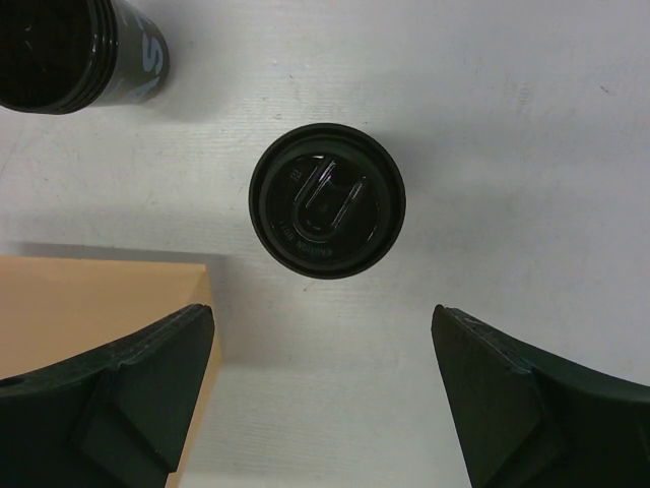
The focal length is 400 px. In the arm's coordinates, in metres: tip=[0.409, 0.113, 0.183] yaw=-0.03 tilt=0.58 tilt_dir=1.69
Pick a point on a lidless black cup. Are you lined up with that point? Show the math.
Lidless black cup: at (73, 55)
Where the gripper would land: (330, 237)
Error right in the image: about -0.142 m
Error up in the image: about 0.095 m
Image right, in the arm's axes = (cos(yaw), sin(yaw)) = (cos(-0.03), sin(-0.03)) = (1.000, -0.030)
Image up, in the arm's axes = (-sin(yaw), cos(yaw)) = (0.030, 1.000)
Move = error right * image right + error up * image up = -0.142 * (1.000, -0.030) + 0.095 * (0.030, 1.000) = (-0.139, 0.099) m
New position = tip + move = (0.409, 0.113) + (-0.139, 0.099) = (0.270, 0.212) m
Length of the move = sqrt((-0.139)^2 + 0.099^2) = 0.171 m
Lined up (within 0.02 m)? 0.171 >= 0.02, so no
